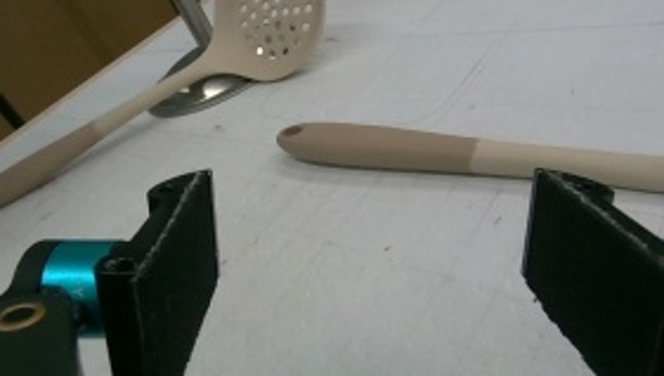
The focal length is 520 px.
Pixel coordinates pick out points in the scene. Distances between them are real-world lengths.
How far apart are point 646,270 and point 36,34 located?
6.734 feet

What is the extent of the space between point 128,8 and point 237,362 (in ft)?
6.635

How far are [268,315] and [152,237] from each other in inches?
5.33

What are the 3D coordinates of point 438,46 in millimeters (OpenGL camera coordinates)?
(67, 90, -328)

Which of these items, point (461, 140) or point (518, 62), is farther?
point (518, 62)

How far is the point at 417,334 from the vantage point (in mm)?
175

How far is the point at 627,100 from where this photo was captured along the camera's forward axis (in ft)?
0.735

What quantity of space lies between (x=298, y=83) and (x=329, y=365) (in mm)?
231

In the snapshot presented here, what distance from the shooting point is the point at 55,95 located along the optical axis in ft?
5.962

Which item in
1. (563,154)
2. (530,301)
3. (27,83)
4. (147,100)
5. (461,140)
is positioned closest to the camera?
(530,301)

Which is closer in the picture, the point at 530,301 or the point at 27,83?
the point at 530,301

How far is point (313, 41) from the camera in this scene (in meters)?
0.359

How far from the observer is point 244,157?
31.3 centimetres

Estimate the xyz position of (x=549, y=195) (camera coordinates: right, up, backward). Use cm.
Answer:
(4.0, -0.1, -9.5)

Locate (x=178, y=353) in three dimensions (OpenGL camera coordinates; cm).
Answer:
(-2.5, -2.7, -8.2)

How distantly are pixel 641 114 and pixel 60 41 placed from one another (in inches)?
77.93

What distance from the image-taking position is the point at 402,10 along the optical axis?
395 mm

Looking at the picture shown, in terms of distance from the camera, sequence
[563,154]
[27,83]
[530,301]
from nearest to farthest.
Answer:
[530,301] → [563,154] → [27,83]

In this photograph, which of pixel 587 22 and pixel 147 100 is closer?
pixel 587 22

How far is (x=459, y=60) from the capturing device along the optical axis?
0.998 feet

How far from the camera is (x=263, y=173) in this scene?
0.953 ft

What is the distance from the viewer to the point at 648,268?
7.0 cm

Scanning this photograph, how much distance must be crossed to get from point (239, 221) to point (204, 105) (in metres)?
0.161
